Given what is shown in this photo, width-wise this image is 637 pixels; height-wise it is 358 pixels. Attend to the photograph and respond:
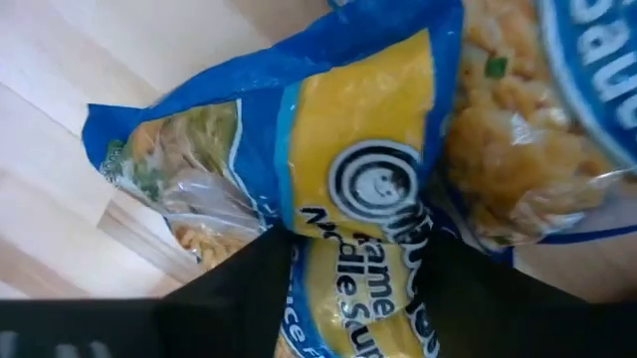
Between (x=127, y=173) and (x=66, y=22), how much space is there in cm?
6.7

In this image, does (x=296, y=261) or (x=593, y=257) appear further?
(x=593, y=257)

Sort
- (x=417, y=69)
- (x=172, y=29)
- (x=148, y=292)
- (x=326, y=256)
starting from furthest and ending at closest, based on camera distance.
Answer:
(x=148, y=292) > (x=172, y=29) > (x=326, y=256) > (x=417, y=69)

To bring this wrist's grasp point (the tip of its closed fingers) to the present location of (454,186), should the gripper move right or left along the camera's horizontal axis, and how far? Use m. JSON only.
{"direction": "right", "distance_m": 0.026}

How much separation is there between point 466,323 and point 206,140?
77 millimetres

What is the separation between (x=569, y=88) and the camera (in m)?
0.07

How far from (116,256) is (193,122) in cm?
12.8

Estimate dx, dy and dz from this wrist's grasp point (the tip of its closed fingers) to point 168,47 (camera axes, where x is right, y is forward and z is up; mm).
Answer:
(-66, 5, 67)

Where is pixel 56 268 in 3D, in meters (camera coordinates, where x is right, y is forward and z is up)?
(-0.158, 0.187, -0.052)

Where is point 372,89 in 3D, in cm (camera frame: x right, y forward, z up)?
(1.0, 6.6, 1.9)

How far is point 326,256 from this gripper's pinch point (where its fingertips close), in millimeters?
24

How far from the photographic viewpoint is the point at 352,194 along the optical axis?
0.242 ft

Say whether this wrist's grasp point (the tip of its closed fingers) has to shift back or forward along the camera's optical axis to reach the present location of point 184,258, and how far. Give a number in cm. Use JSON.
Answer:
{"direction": "forward", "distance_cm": 5.4}

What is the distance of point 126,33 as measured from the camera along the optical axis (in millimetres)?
114

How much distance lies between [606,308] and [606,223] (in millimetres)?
101

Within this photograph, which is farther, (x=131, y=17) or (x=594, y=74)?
(x=131, y=17)

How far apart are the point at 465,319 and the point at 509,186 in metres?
0.04

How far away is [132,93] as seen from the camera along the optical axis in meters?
0.12

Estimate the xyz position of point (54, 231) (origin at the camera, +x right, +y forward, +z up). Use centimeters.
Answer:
(-14.6, 17.2, -2.7)

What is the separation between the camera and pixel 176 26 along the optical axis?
110 mm

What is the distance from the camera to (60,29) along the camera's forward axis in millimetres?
118

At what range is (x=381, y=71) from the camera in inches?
2.59

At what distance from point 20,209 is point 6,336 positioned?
0.18 meters

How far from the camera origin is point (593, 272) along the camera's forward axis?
125 mm

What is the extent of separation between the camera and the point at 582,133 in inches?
2.84

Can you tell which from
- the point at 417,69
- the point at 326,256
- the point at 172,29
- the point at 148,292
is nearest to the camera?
the point at 417,69
